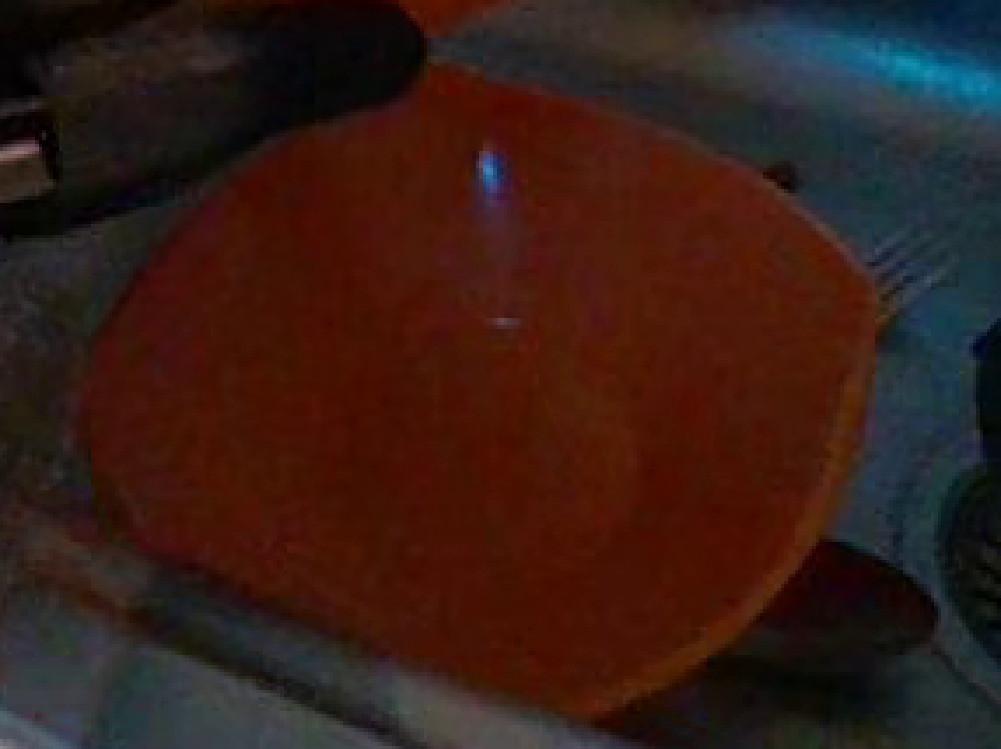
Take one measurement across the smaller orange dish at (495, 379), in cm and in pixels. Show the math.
Physical size ~ 18.6 cm
Edges: (170, 245), (827, 516)
Size in pixels = sqrt((827 - 170)**2 + (516 - 245)**2) = 711 px
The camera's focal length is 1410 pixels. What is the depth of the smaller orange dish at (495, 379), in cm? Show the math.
Distance from the camera = focal length * physical size / size in pixels = 1410 * 18.6 / 711 = 36.9 cm
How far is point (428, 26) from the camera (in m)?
0.189
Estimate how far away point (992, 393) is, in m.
0.099
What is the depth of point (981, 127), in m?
0.461
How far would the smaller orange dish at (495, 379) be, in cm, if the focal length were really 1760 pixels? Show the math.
Distance from the camera = focal length * physical size / size in pixels = 1760 * 18.6 / 711 = 46.0 cm
